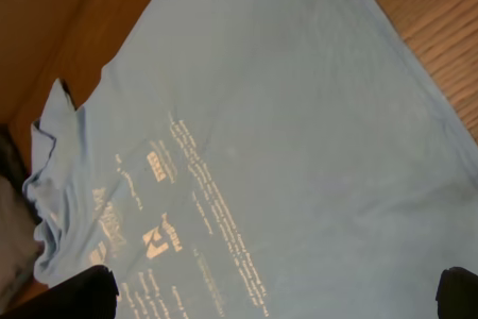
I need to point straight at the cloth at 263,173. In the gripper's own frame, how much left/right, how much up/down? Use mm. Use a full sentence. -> In the gripper frame, pointing the fingers straight at the cloth at 263,173 calls for a shift of 15 millimetres to the left and 95 millimetres down.
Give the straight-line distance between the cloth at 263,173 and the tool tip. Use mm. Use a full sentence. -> The gap from the gripper tips to the cloth at 263,173 is around 270 millimetres.
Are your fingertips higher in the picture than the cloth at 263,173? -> No.
